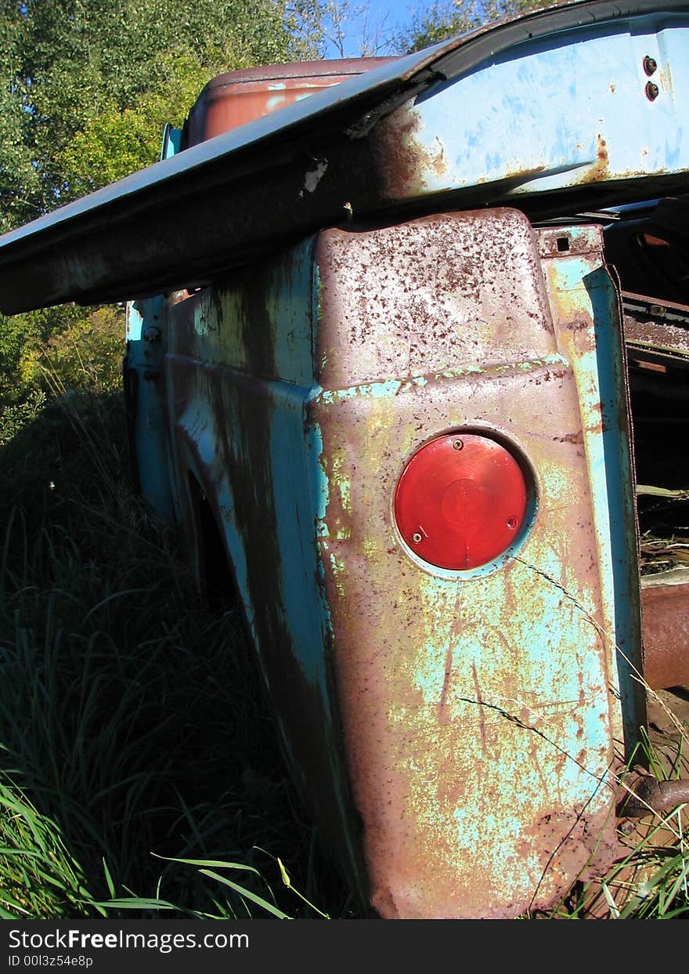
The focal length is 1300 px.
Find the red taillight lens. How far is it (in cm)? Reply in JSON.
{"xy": [460, 501], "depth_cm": 103.8}
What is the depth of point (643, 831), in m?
1.172
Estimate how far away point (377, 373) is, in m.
1.032
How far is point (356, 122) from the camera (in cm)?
102.8
